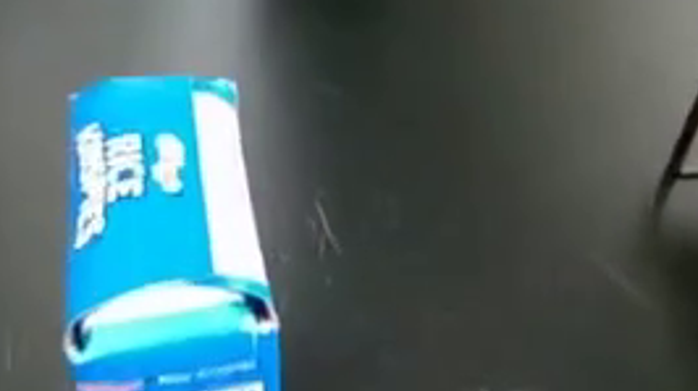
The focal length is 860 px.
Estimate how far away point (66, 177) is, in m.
0.342
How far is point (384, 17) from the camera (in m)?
0.431
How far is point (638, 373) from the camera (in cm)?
31.3
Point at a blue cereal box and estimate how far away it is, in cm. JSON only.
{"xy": [171, 347], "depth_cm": 15.9}
